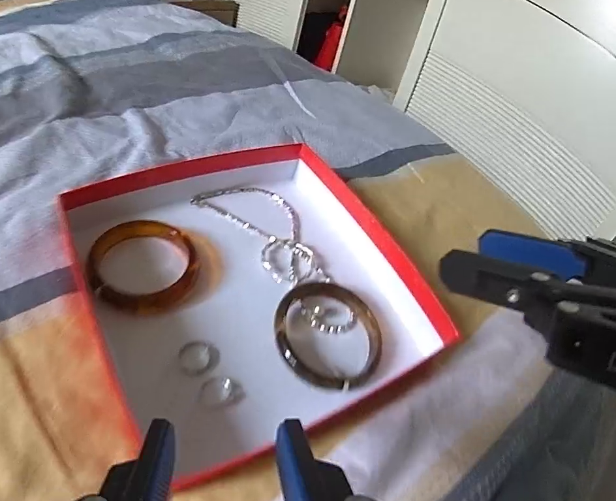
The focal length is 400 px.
What distance is there between the surface at (252, 407) and the surface at (168, 345) (mm)?
Answer:
about 63 mm
Tell me how far it is between the surface at (28, 358) and the surface at (2, 42). I need it in mm.
Answer:
about 737 mm
How far is the surface at (339, 331) located from the surface at (182, 25) (mm)?
Answer:
about 705 mm
Does the surface at (252, 407) or the surface at (339, 331) sit farther from the camera?
Answer:
the surface at (339, 331)
How far back from the lens is the surface at (2, 42) (mm)?
Answer:
about 543 mm
The surface at (182, 25) is how far from the camera (mm)?
Answer:
about 684 mm
Judging by depth only, is the surface at (168, 345) nearer to the viewer than the surface at (518, 223)? True or false?
Answer:
true
